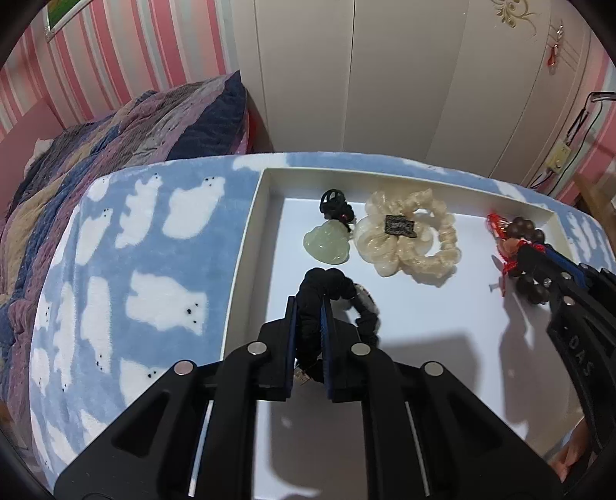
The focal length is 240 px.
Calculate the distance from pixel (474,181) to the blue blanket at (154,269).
13.1 inches
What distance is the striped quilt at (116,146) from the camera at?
25.8 inches
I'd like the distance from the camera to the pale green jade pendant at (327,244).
6.5 inches
